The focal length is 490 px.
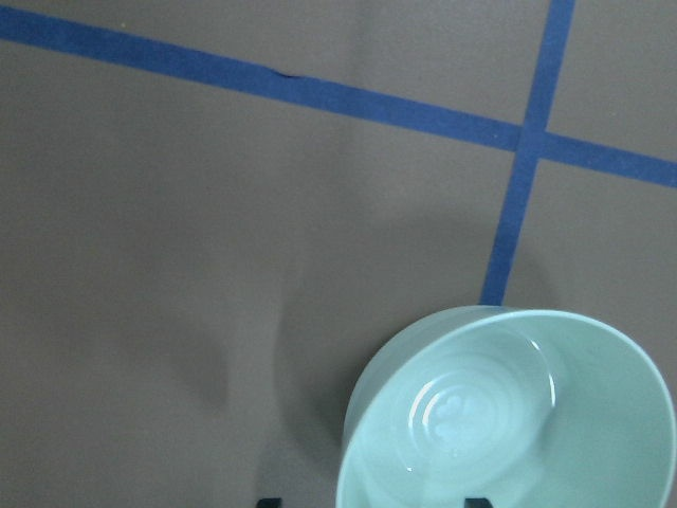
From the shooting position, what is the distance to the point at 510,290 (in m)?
0.201

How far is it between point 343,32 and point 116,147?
0.287 ft

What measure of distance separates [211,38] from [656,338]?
221 mm

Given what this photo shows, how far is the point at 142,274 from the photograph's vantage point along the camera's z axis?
17.5cm

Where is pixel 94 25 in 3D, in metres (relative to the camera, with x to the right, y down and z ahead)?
(-0.079, -0.075, 0.159)

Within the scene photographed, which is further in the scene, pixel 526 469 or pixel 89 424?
pixel 526 469

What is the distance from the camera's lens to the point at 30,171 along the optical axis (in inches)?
6.44

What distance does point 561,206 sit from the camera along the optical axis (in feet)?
0.649

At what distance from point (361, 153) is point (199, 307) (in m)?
0.082

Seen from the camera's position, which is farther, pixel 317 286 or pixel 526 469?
pixel 526 469

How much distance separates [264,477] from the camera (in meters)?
0.198

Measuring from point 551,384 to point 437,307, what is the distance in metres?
0.060

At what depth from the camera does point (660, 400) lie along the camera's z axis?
0.559 feet

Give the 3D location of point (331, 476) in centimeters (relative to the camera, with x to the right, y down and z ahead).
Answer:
(-0.3, 9.1, 20.3)

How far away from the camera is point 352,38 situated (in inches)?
6.78

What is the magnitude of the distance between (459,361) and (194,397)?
0.105 meters

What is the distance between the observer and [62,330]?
0.174 meters

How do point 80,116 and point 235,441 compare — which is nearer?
point 80,116

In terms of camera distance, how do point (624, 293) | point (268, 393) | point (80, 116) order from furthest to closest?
point (624, 293) → point (268, 393) → point (80, 116)

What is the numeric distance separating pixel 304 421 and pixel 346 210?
86 mm

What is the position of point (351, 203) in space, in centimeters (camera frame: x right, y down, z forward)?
(0.5, -2.0, 18.3)

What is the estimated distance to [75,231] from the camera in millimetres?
169

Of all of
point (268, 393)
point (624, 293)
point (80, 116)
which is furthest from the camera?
point (624, 293)
